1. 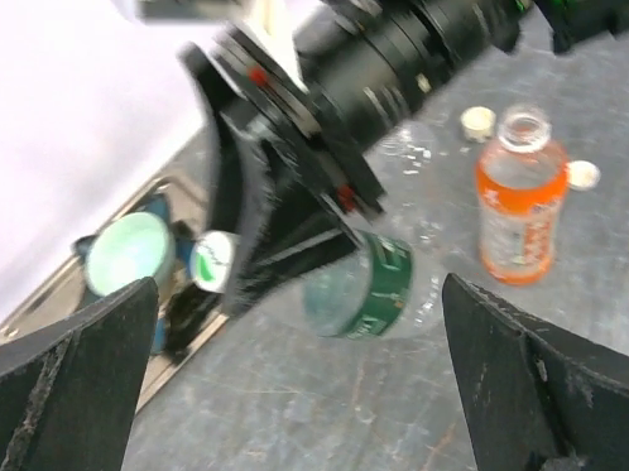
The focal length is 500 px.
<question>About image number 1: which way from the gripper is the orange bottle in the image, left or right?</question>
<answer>right</answer>
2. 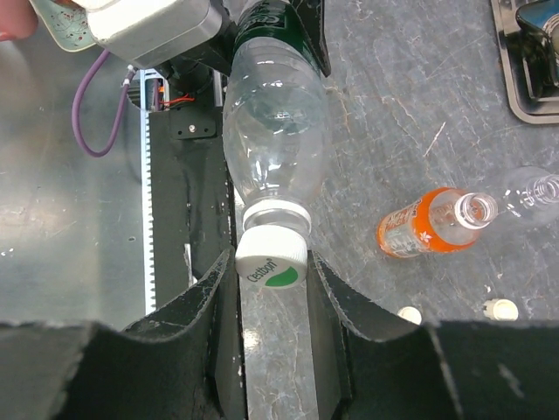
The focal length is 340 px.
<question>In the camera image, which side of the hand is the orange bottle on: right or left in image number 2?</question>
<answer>right</answer>
